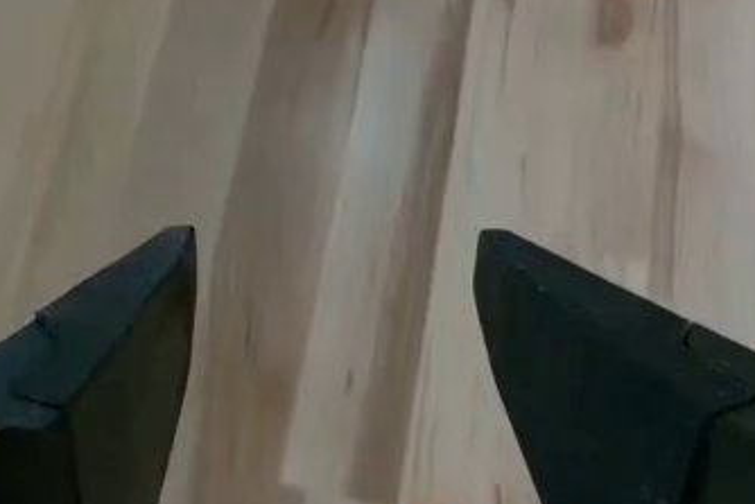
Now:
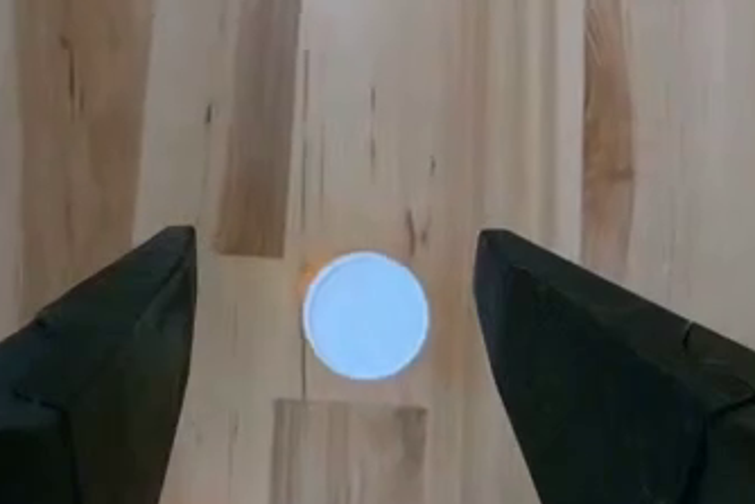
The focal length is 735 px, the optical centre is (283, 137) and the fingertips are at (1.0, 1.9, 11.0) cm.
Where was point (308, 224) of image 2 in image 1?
[418, 486]
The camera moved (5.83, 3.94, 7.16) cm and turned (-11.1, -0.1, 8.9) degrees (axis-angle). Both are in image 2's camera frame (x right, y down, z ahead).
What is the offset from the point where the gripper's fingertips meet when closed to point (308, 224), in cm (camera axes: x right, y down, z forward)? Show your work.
Same point in image 1: (418, 486)
Lens distortion: small
Without the rotation = (418, 486) rotated by (11.1, 0.1, -8.9) degrees = (449, 302)
Shift in x = 449 − 308 = 141 px
Pixels from centre = 449 − 283 = 166 px
Depth = (focal length × move right − pixels from centre × move ahead) ÷ shift = (735 × 5.83 − 166 × 7.16) ÷ 141 = (4285.05 − 1188.56) ÷ 141 = 3096.49 ÷ 141 = 22.0 cm
Right of the camera = (x − centre x) × depth ÷ focal length = (308 − 283) × 22.0 ÷ 735 = 0.7 cm
Down from the camera = (y − centre y) × depth ÷ focal length = (224 − 137) × 22.0 ÷ 735 = 2.6 cm
Offset = (right, down, depth) − fingertips = (0.7, 2.6, 22.0) − (1.0, 1.9, 11.0) = (-0.3, 0.7, 11.0) cm
Between the fingers? no
